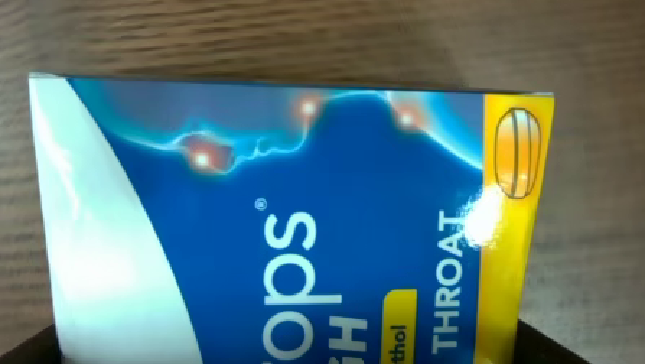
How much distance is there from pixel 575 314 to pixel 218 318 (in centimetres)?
9.1

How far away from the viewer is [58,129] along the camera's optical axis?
6.3 centimetres

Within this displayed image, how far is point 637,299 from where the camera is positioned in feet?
0.389

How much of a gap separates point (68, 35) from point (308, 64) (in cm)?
4.8

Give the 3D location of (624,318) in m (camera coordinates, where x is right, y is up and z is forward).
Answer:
(0.074, -0.033, 0.119)

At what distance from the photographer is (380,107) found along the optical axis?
0.067 metres

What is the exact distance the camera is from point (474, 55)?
0.101 metres

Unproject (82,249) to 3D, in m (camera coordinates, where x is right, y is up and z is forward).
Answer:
(-0.034, -0.010, 0.066)

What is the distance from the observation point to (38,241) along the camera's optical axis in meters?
0.095

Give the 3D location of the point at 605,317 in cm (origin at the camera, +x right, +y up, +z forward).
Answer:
(6.9, -3.3, 11.8)

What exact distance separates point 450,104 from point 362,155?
0.048ft

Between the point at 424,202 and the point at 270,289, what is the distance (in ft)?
0.085

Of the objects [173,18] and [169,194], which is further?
[173,18]

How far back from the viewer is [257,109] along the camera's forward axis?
66 millimetres

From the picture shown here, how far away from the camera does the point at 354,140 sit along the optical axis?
67 mm

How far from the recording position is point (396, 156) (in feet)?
0.224

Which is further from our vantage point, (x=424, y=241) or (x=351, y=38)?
(x=351, y=38)

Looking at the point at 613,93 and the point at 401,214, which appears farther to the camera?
the point at 613,93

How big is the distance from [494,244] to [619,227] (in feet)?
0.199

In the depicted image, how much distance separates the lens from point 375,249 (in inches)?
2.76
